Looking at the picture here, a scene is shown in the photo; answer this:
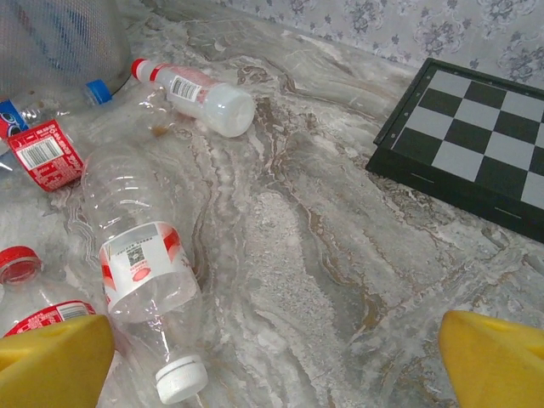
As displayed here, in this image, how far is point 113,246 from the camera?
9.84 inches

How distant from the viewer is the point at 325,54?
0.501 metres

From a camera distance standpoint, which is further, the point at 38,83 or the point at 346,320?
the point at 38,83

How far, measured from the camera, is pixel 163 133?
40.4cm

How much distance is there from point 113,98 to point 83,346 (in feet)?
1.320

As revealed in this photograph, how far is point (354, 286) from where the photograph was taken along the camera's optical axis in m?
0.289

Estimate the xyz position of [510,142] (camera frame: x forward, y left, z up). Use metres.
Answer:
(0.330, -0.238, 0.062)

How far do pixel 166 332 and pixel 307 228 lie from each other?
0.525 ft

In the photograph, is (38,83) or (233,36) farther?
(233,36)

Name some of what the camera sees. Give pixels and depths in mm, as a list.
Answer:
- red-label bottle [140,255]: 241 mm

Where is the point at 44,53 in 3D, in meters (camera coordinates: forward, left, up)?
(0.361, 0.251, 0.165)

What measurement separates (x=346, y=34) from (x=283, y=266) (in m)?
0.422

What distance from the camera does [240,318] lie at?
275 millimetres

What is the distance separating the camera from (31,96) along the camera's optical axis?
370mm

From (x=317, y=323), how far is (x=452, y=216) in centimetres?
17.6

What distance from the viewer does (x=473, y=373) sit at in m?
0.080

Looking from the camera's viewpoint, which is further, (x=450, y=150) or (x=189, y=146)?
(x=189, y=146)

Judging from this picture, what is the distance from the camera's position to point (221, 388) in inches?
9.65
